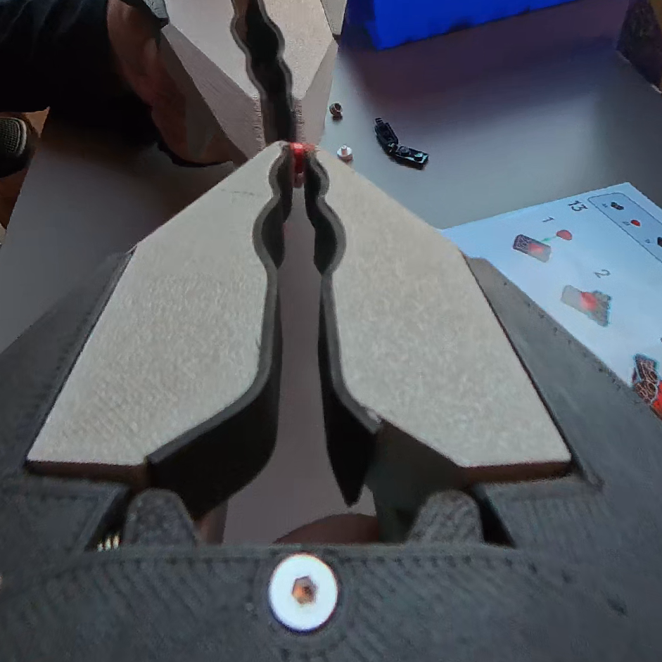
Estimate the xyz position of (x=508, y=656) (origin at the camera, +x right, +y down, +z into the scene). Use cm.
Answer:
(1.4, 2.5, 5.4)

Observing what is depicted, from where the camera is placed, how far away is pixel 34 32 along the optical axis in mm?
299

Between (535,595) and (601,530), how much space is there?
0.01m

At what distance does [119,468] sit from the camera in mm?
68

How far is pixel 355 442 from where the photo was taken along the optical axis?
0.253 ft

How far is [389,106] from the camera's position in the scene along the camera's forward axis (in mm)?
319

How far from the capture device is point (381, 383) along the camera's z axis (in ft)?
0.26

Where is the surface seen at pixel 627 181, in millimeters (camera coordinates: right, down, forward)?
(140, -75, 266)

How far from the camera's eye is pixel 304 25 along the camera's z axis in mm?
182

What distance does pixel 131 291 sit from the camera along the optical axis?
87 mm

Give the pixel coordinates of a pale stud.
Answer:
[344,153]

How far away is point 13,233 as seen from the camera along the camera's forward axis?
301 millimetres
